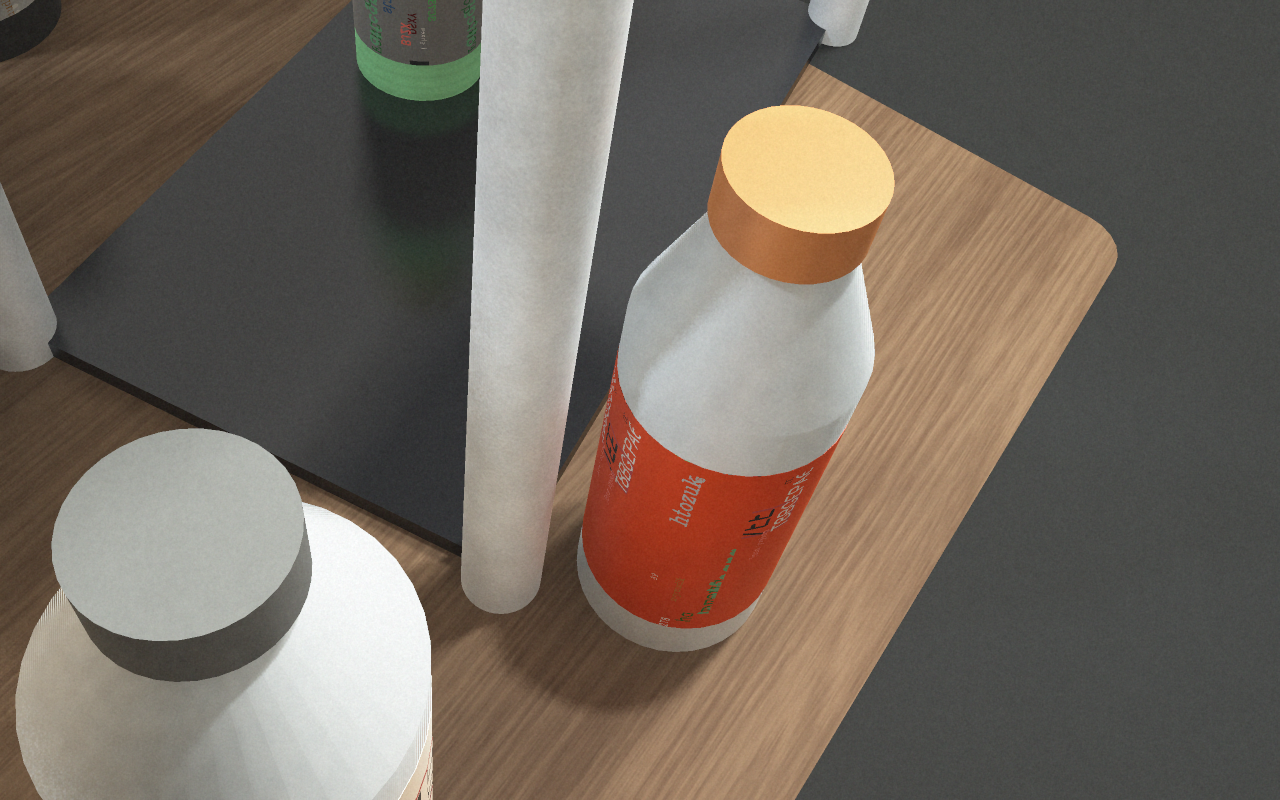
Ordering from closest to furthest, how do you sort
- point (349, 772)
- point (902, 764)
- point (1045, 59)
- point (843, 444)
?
point (349, 772) < point (902, 764) < point (843, 444) < point (1045, 59)

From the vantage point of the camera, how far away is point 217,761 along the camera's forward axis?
0.544ft

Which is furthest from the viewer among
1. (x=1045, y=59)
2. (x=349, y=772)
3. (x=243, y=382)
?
(x=1045, y=59)

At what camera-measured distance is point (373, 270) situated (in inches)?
14.30

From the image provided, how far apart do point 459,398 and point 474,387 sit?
0.10 meters

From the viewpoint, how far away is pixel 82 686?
0.17 metres

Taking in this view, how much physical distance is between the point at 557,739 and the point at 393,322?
129 millimetres

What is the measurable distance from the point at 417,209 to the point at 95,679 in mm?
236

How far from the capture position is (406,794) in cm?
20.2

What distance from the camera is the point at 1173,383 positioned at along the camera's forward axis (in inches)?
15.37

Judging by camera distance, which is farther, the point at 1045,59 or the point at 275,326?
the point at 1045,59

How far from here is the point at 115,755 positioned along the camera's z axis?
166 mm

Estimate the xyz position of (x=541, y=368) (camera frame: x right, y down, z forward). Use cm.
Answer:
(-1.8, -0.6, 22.7)

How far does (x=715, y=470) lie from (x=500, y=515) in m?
0.06

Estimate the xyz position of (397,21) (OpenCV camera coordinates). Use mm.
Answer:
(-75, -118, 380)

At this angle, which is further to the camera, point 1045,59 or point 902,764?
point 1045,59

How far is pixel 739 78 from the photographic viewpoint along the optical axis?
434mm

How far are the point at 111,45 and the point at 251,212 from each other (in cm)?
9.5

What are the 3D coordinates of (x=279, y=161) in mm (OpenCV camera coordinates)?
(-113, -75, 382)

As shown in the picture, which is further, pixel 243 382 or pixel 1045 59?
pixel 1045 59

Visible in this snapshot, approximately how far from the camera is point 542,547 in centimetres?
29.6

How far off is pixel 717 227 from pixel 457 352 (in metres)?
0.15

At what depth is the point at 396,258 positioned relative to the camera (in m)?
0.37
